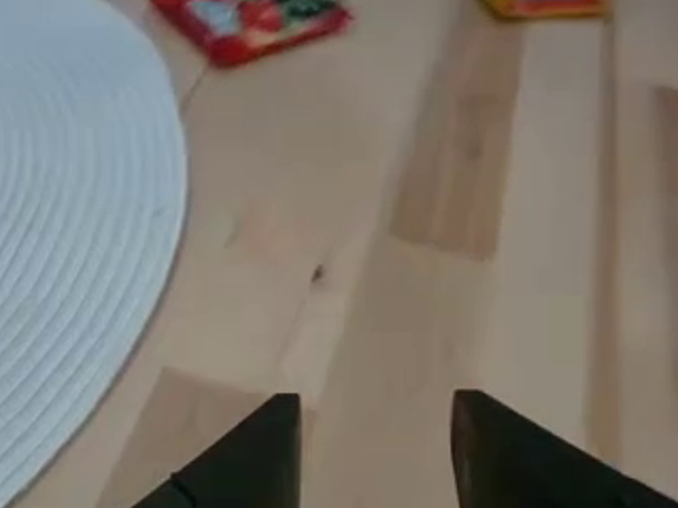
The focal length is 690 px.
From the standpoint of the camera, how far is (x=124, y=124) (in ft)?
0.909

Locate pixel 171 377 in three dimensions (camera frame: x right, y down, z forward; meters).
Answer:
(-0.051, 0.037, 0.205)

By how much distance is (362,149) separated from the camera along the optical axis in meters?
0.284

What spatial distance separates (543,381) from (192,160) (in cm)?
15.3

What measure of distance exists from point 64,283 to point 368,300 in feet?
0.330

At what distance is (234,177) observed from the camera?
0.871ft

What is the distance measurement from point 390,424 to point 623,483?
133mm

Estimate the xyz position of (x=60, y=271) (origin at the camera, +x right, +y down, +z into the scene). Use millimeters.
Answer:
(-93, 6, 226)

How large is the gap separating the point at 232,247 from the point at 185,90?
0.091m

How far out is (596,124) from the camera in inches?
12.17

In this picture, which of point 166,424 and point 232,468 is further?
point 166,424

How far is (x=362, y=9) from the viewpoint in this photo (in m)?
0.354

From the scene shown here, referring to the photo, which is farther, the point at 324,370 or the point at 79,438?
the point at 324,370

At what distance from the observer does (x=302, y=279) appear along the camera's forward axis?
0.236 metres

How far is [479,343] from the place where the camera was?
0.739 ft

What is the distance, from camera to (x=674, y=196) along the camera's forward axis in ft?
0.927

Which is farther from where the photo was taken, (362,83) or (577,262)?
(362,83)
